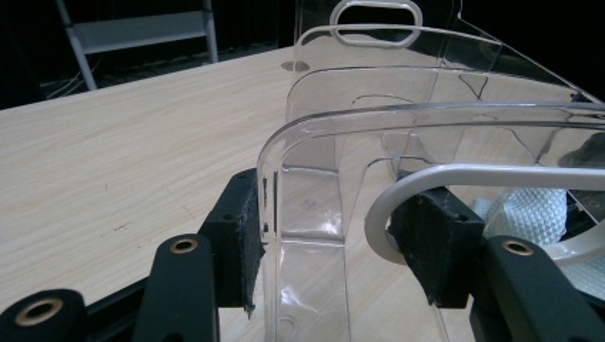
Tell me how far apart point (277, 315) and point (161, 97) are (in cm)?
32.3

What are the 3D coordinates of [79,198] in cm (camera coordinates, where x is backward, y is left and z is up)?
(-24.7, 18.0, -2.2)

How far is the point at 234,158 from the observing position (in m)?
0.299

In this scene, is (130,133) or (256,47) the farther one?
(256,47)

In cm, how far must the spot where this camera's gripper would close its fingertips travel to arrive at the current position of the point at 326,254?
11.3

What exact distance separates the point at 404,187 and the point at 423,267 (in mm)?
22

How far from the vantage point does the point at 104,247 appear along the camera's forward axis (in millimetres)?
212

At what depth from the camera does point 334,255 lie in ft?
0.701

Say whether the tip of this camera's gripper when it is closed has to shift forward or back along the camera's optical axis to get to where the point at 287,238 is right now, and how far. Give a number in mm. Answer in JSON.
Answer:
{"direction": "forward", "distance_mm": 109}

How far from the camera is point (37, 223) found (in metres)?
0.225

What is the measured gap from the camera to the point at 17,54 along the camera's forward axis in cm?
118.0

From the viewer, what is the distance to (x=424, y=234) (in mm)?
81

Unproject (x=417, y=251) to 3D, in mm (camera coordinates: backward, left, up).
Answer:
(-85, -32, -22)

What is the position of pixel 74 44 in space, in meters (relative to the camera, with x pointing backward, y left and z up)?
(-1.556, 1.154, 0.641)

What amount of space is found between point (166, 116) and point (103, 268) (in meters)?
0.203

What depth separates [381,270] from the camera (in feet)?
0.684

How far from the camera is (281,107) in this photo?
0.383m

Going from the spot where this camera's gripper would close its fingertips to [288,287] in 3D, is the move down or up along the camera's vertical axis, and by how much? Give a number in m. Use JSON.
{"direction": "down", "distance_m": 0.065}

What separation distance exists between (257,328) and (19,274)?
0.511 ft

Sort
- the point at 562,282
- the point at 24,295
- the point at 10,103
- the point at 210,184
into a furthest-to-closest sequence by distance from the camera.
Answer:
the point at 10,103
the point at 210,184
the point at 24,295
the point at 562,282

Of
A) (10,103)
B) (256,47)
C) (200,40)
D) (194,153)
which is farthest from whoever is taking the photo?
(256,47)

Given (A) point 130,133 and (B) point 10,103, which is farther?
(B) point 10,103

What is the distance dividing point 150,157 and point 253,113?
0.422 ft

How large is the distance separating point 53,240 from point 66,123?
17.7 centimetres

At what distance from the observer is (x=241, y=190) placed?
0.089m

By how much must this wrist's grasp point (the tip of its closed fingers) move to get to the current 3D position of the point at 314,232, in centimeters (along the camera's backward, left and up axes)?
(-11.3, 0.1, -3.8)
